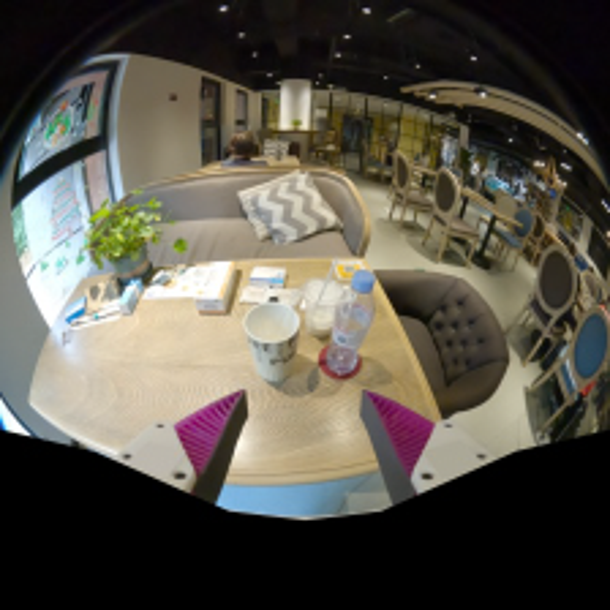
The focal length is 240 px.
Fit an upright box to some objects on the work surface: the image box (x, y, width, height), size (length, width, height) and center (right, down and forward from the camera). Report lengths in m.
white paper cup: [242, 302, 58, 82], [0.094, 0.090, 0.131], [-0.054, 0.075, 0.419] m

